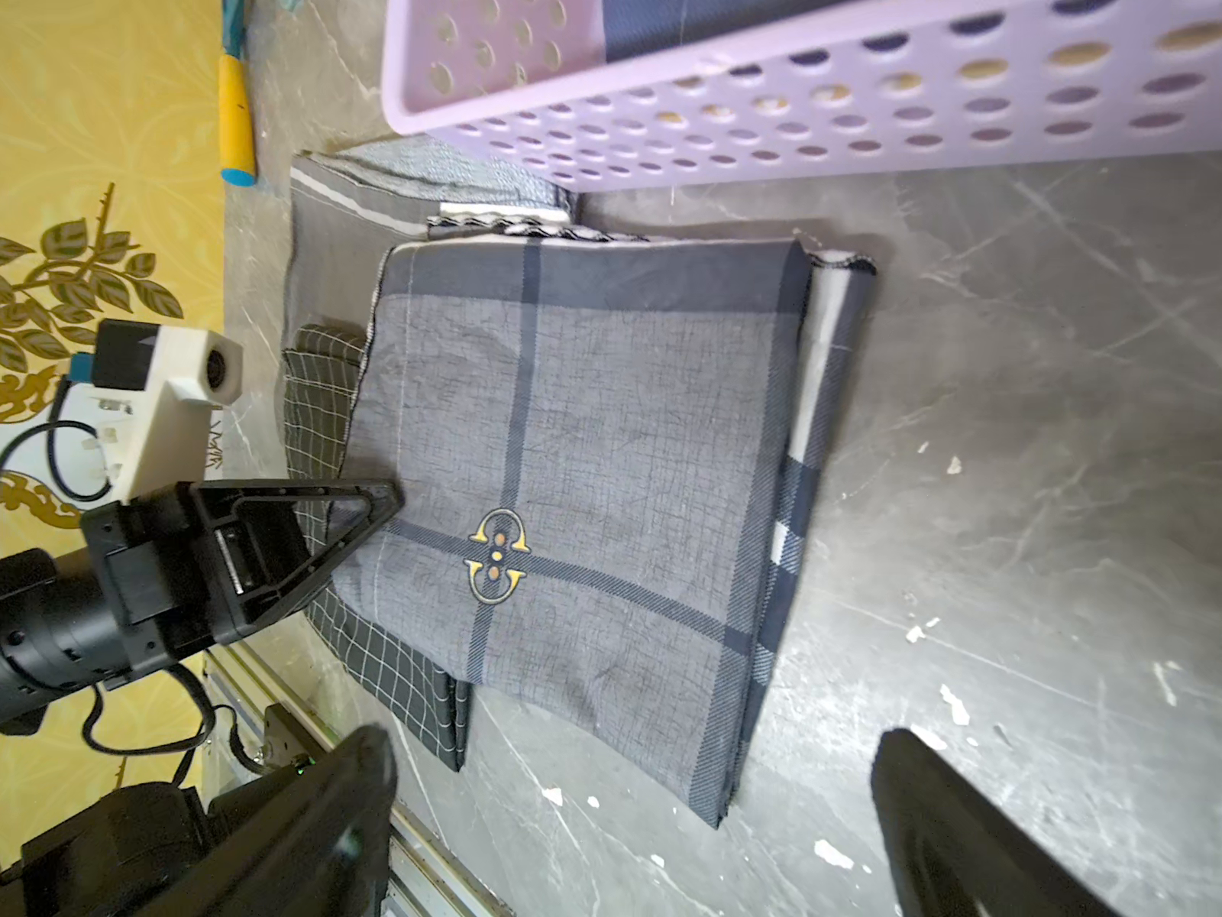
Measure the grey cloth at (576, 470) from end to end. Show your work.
Physical size ≈ 19.2 cm
Endpoints: (519, 697), (635, 242)
Size in the image = √((635 − 519)² + (697 − 242)²) = 470 px
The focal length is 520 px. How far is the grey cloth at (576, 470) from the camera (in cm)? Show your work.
Distance = focal length × physical size / size in the image = 520 × 19.2 / 470 = 21.2 cm
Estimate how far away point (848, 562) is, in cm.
17.3
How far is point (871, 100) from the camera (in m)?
0.123
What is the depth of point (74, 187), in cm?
48.3
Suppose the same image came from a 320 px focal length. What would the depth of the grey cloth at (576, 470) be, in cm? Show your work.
Distance = focal length × physical size / size in the image = 320 × 19.2 / 470 = 13.1 cm
